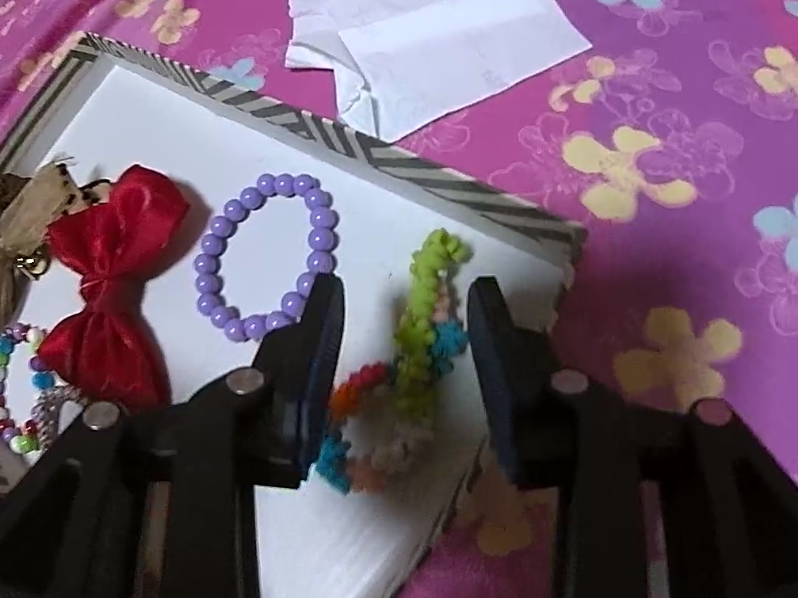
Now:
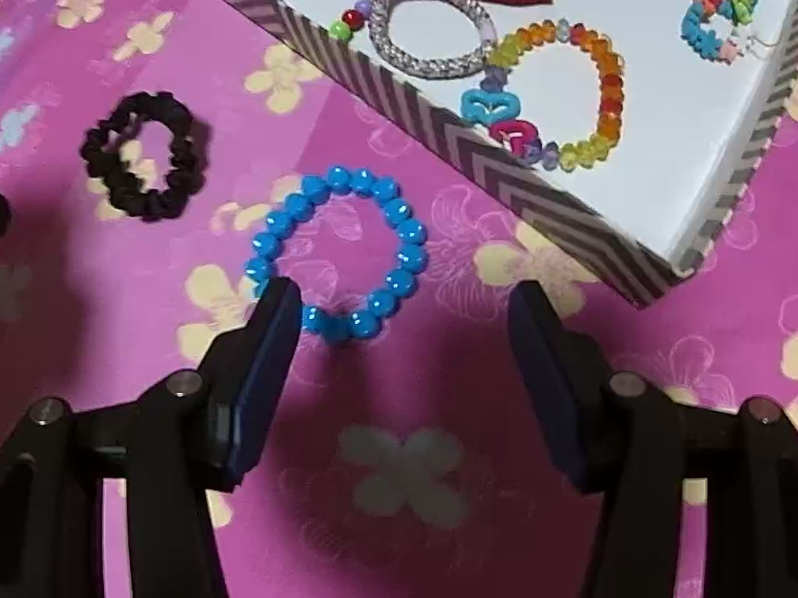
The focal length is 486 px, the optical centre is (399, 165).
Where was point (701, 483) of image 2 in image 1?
out of view
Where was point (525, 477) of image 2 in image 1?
out of view
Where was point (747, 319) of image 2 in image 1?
out of view
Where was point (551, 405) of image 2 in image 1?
on the gripper
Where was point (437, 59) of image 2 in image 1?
hidden
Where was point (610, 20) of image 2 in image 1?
hidden
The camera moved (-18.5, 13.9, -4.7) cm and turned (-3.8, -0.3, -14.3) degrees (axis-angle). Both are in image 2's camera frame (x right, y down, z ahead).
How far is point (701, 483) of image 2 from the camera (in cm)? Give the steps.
Same point in image 1: out of view, so can't triangulate
Estimated depth ≈ 10.8 cm
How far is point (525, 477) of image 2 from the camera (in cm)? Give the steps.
Same point in image 1: out of view, so can't triangulate
Estimated depth ≈ 12.2 cm
